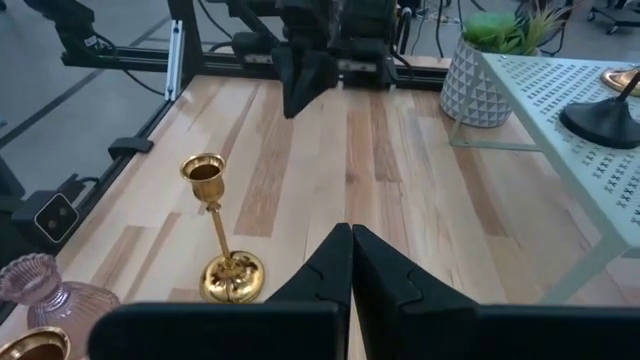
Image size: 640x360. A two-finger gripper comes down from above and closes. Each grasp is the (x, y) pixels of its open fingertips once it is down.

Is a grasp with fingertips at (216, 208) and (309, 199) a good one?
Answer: No

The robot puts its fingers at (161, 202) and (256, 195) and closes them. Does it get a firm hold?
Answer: Yes

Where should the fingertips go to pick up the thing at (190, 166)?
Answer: [[173, 198], [241, 181]]

